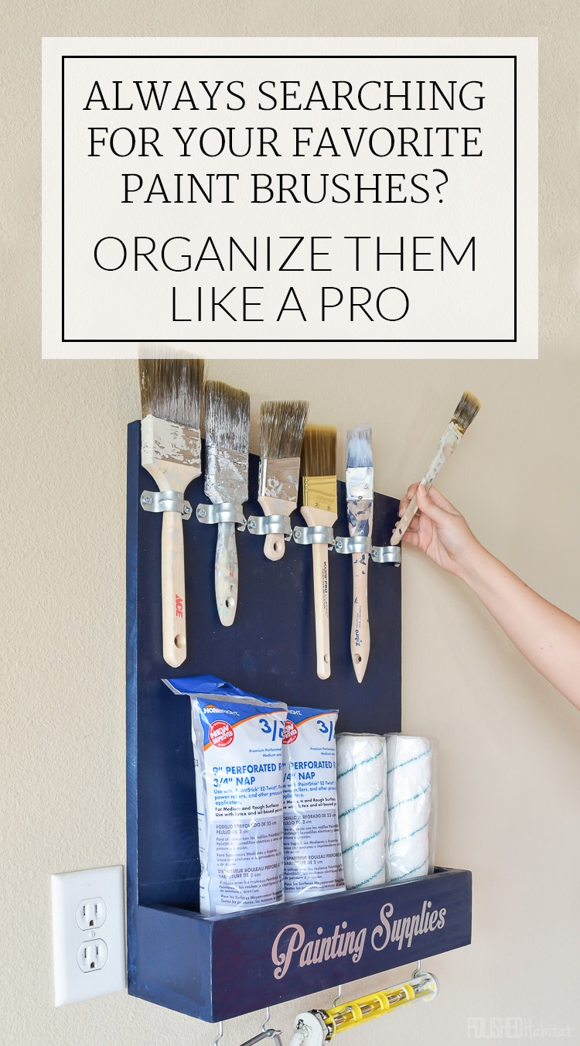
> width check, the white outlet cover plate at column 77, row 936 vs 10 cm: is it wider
No.
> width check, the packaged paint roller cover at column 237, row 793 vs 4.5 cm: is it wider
Yes.
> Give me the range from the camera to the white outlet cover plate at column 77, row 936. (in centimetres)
131 cm.
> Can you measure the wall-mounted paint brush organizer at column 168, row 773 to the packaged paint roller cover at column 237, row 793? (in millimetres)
80 mm.
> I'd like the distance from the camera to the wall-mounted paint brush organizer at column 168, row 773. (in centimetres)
136 cm.
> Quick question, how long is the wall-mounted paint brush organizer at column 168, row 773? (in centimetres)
50 cm.
